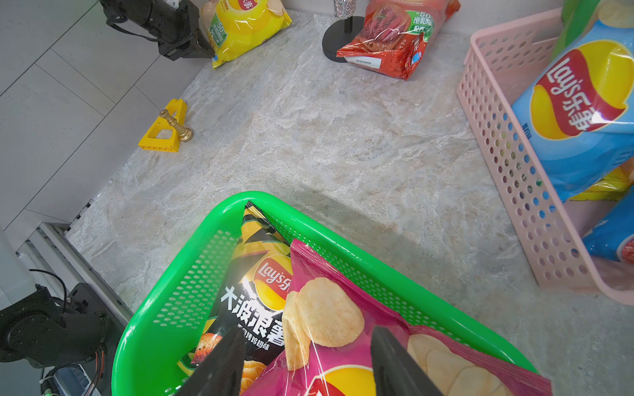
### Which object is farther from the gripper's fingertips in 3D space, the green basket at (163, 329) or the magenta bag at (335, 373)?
green basket

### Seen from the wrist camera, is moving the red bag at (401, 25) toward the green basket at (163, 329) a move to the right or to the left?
left

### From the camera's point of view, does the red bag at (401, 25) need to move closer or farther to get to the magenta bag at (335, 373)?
closer

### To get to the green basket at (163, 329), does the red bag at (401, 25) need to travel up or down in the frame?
down

